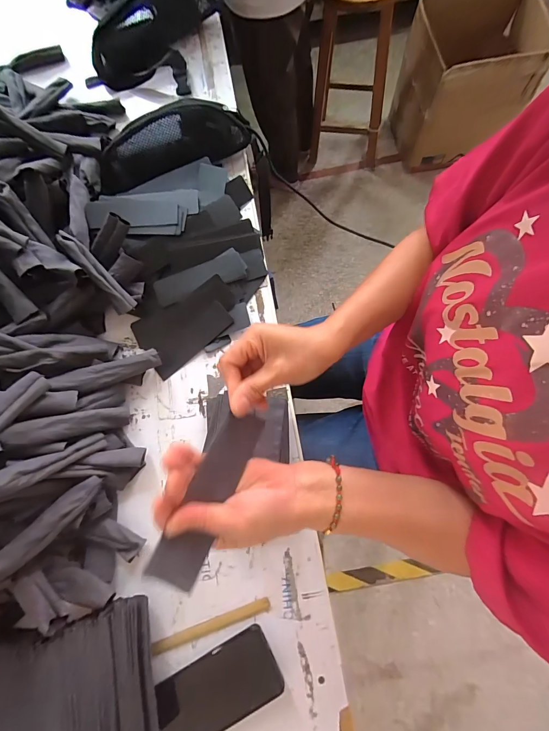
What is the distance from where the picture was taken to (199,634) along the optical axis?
0.482m

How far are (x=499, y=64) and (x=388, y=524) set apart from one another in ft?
4.748

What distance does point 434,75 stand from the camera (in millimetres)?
1223

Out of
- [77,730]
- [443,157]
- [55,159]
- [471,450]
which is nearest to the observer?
[471,450]

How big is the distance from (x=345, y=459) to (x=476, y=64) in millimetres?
1297

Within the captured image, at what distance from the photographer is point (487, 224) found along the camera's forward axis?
0.273 m

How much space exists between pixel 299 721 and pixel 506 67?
1672 mm

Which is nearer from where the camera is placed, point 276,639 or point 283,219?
point 276,639

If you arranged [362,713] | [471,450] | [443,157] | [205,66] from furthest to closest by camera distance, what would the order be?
[443,157] > [362,713] > [205,66] > [471,450]

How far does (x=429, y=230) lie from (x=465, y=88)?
1.136 metres

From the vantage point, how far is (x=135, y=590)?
1.632 feet

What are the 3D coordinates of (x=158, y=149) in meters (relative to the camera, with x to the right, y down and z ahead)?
(-0.206, -0.387, 0.589)

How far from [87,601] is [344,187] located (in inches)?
62.60

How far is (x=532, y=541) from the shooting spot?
268 millimetres

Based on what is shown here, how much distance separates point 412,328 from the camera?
371 mm

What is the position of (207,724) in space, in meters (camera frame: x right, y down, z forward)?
(-0.081, 0.441, 0.455)

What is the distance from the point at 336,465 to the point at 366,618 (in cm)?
109.2

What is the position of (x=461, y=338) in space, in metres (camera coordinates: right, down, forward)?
(0.161, -0.024, 0.286)

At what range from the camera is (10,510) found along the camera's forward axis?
458 mm

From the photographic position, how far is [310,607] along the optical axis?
47.5cm

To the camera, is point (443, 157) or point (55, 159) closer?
point (55, 159)

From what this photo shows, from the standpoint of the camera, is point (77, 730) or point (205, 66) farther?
point (205, 66)

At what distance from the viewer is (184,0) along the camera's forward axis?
627mm
